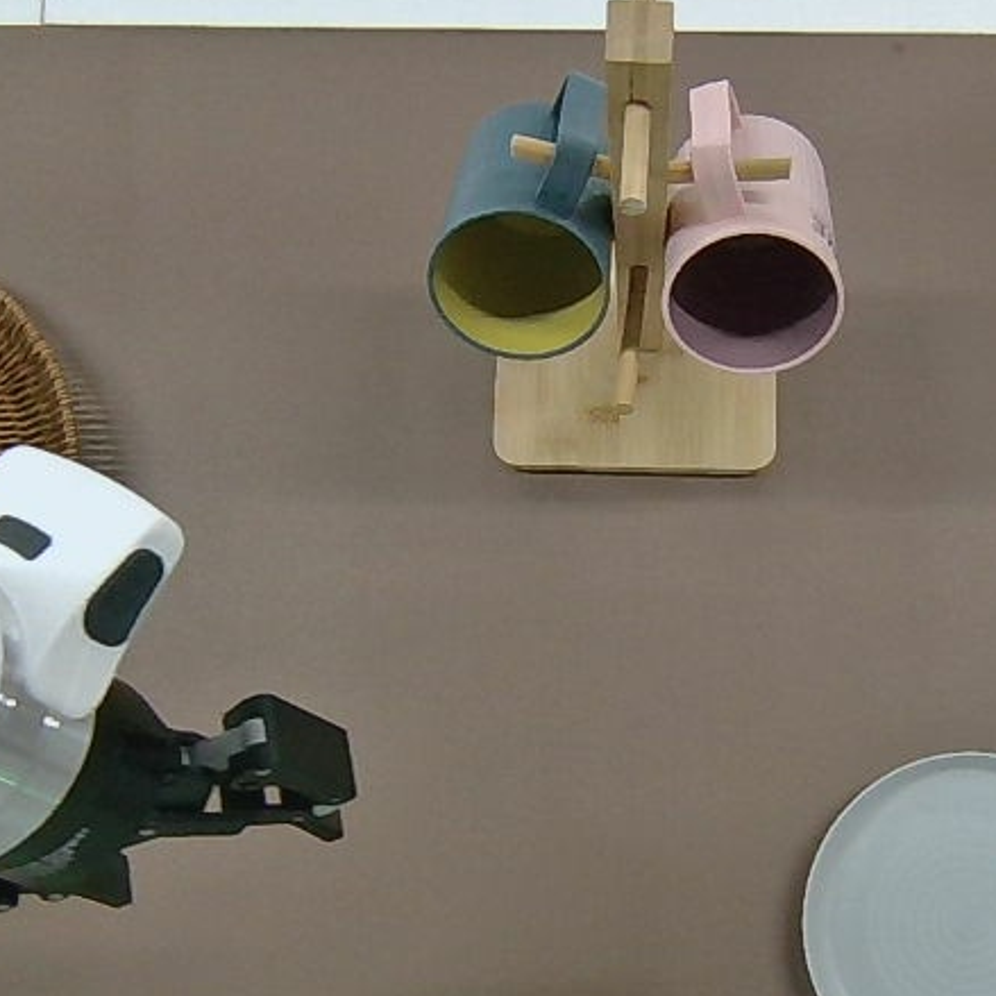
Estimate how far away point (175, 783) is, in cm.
53.5
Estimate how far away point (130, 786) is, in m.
0.506
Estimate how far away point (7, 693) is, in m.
0.434
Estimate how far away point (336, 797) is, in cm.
57.8
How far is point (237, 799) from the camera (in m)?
0.571
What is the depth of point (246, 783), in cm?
57.5
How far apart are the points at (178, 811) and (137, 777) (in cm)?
4.7
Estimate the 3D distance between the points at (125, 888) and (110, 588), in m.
0.217
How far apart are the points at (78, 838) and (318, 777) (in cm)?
9.0
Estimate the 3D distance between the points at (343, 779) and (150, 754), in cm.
7.9
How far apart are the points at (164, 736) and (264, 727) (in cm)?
3.3
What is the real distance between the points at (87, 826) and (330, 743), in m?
0.107
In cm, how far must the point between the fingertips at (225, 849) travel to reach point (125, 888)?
4.3
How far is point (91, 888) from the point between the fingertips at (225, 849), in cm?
5.2
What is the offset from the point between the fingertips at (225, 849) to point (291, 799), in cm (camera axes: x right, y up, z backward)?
4.1, 2.7, 5.5
